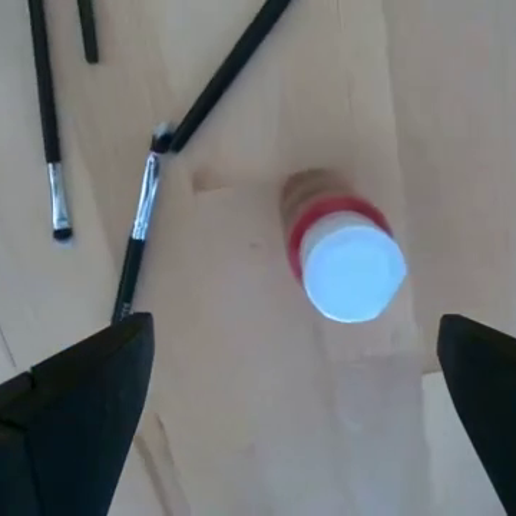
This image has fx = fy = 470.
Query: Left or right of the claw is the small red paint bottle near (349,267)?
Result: Right.
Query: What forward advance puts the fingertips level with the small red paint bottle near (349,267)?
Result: 1.6 centimeters.
